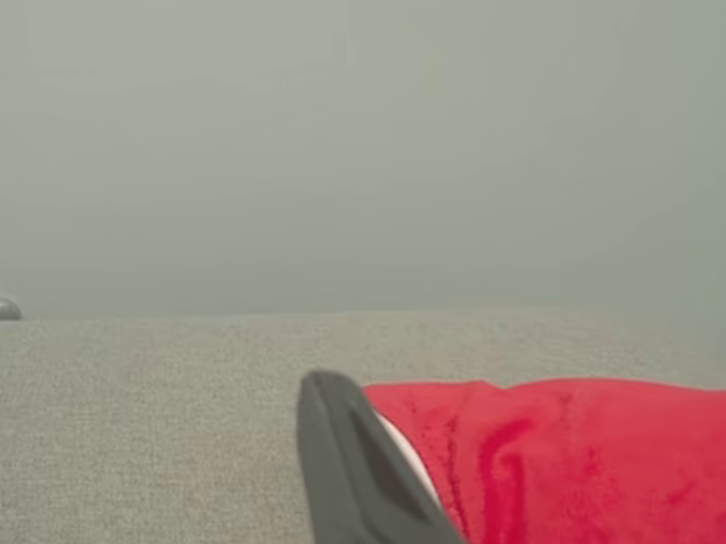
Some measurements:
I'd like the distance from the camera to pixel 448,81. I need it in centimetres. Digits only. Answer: 79.4
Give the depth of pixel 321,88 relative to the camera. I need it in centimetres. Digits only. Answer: 77.5
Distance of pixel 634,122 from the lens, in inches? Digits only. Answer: 33.1
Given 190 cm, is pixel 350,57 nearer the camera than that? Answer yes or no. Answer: Yes
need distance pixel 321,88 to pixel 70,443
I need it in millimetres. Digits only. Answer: 471
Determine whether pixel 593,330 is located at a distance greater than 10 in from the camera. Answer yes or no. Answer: Yes
